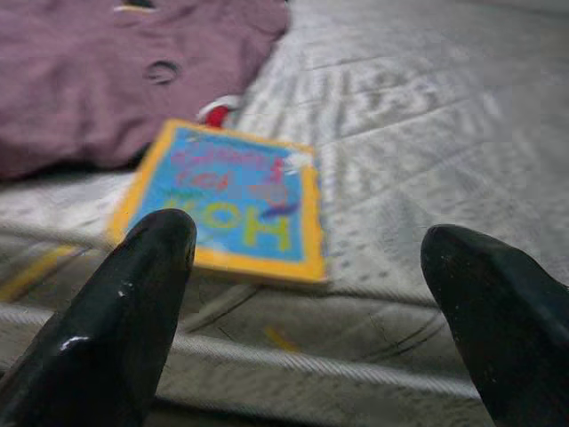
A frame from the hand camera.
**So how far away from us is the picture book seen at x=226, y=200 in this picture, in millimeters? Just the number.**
312

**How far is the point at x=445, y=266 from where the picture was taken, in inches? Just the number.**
3.5

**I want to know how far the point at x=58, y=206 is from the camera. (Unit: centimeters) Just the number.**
30.2

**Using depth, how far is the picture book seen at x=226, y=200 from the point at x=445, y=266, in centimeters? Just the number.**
24.2

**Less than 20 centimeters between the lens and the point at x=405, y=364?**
no

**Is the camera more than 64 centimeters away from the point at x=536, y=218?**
no

